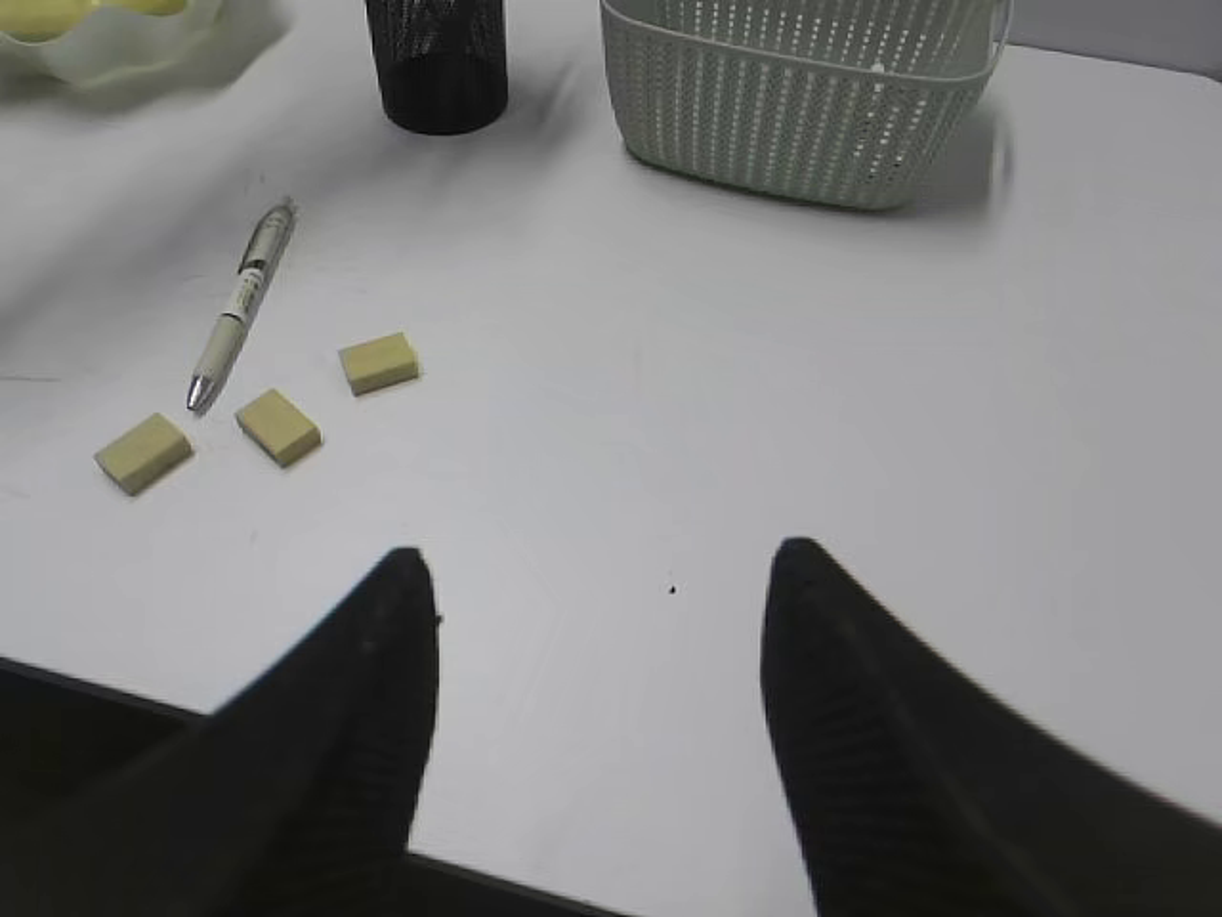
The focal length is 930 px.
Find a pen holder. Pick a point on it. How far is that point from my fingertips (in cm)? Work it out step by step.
Where the fingertips would meet: at (606, 620), depth ≈ 12.1 cm
Pen holder: at (438, 67), depth ≈ 51.3 cm
Ahead = object depth - fingertip depth = 51.3 - 12.1 = 39.2 cm
Right of the fingertips ≈ -9.5 cm
Down from the fingertips ≈ -21.9 cm
Distance = √(ahead² + right² + down²) = √(39.2² + (-9.5)² + (-21.9)²) = 45.9 cm
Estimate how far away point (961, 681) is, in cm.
8.7
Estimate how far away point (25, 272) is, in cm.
46.1
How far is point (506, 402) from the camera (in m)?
0.419
